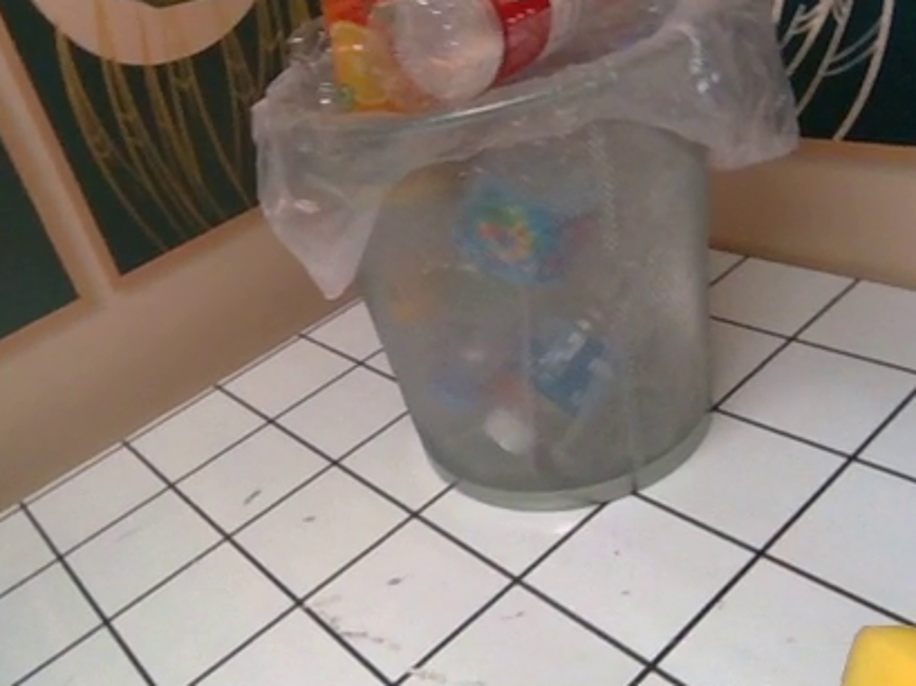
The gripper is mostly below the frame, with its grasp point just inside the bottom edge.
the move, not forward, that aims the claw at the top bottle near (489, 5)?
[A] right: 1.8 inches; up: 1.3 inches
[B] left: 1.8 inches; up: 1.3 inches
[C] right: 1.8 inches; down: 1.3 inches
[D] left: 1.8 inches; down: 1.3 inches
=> A
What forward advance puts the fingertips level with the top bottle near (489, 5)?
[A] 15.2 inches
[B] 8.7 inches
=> A
